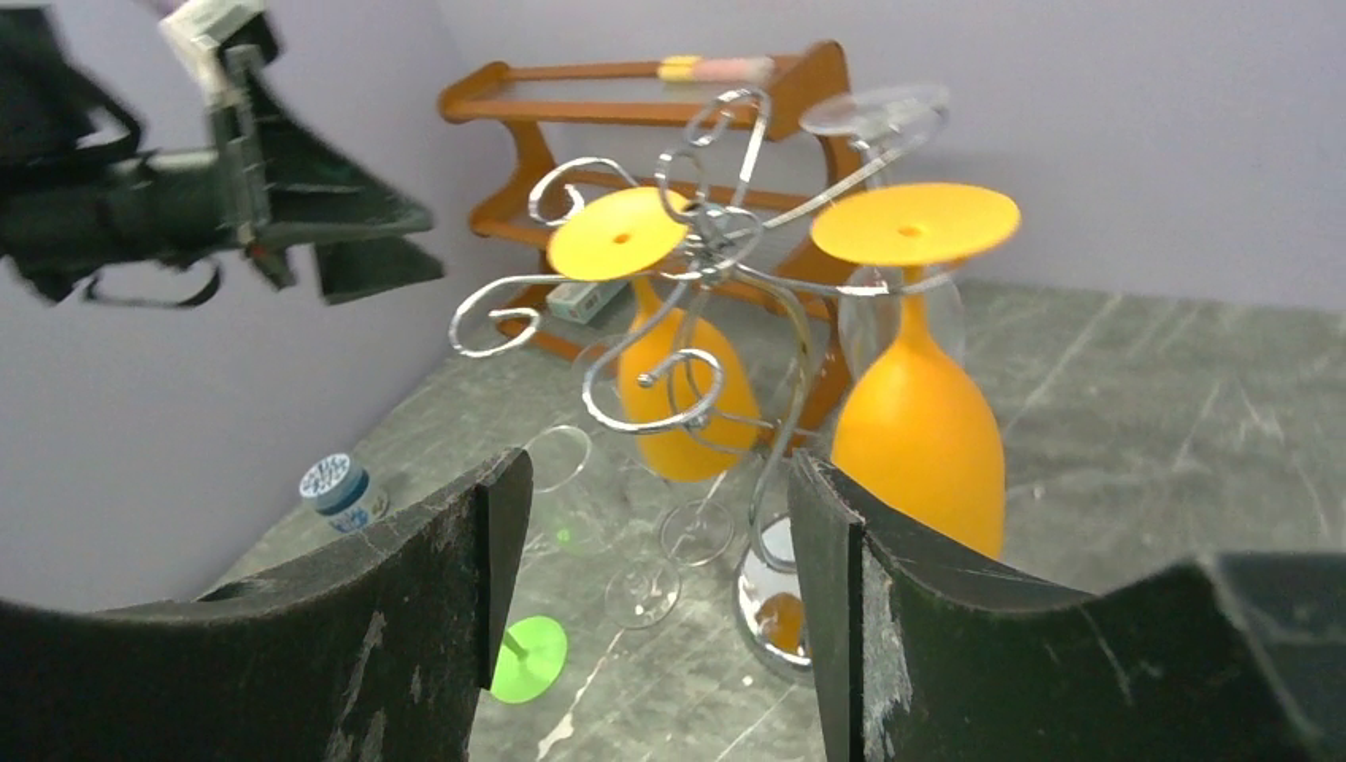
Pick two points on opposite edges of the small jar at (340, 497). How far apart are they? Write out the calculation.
Actual size ≈ 6.0 cm
Edge pixels: (324, 514), (366, 472)
Size in the image = √((366 - 324)² + (514 - 472)²) = 59 px
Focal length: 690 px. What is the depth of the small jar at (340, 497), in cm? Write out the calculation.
Distance from the camera = focal length · actual size / size in the image = 690 · 6.0 / 59 = 70.2 cm
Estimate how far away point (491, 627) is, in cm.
11.9
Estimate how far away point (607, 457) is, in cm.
71.9
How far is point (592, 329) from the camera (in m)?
0.89
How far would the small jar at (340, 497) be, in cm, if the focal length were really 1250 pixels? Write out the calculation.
Distance from the camera = focal length · actual size / size in the image = 1250 · 6.0 / 59 = 127.1 cm
